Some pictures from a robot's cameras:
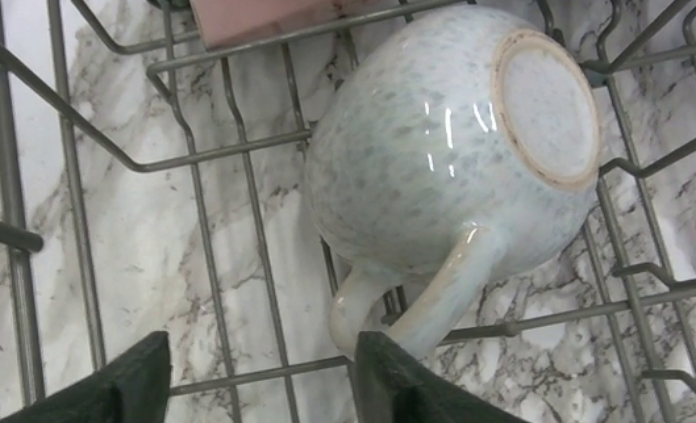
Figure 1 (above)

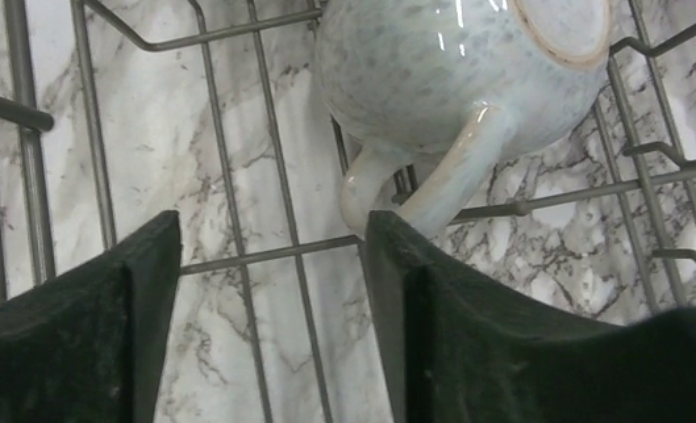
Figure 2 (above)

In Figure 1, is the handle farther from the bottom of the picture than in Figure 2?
no
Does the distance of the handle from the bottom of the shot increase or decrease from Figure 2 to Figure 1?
decrease
